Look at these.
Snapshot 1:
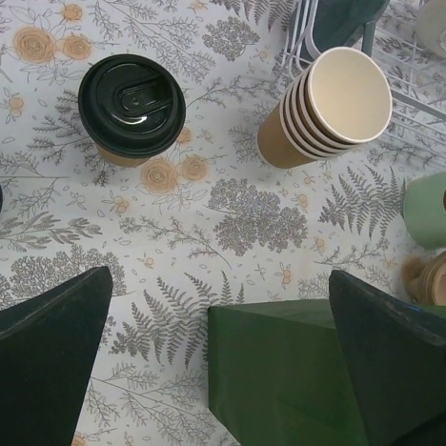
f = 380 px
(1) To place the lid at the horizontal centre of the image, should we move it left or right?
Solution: Right.
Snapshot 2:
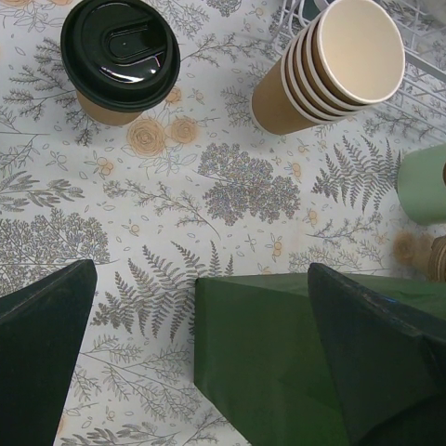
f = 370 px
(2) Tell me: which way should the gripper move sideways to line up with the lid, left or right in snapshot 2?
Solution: Left.
